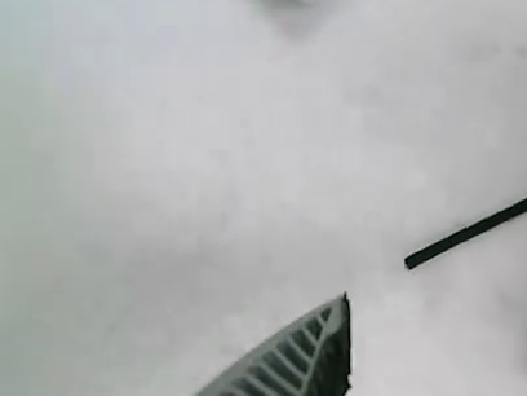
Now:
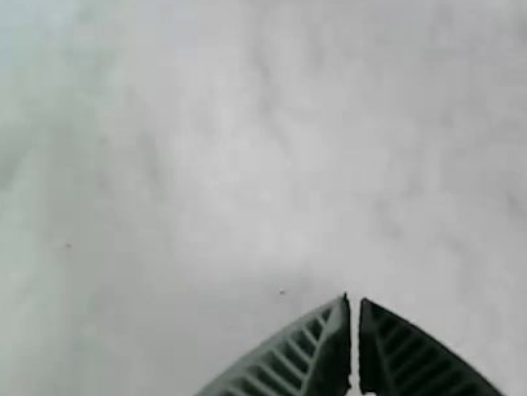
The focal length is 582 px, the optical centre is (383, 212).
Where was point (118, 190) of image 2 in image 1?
out of view
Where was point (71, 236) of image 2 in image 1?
out of view
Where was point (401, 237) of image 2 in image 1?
out of view
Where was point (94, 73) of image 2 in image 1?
[97, 386]
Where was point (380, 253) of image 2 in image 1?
out of view
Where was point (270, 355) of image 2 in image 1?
on the gripper
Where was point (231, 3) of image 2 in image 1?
[170, 310]
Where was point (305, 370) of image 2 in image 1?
on the gripper
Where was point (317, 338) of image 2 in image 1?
on the gripper
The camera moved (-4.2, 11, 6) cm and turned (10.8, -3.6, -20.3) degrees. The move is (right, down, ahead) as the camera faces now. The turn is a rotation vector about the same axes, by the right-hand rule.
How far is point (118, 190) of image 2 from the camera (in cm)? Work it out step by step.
Same point in image 1: out of view, so can't triangulate
Estimated depth ≈ 15.9 cm
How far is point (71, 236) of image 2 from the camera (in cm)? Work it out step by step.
Same point in image 1: out of view, so can't triangulate
Estimated depth ≈ 15.9 cm
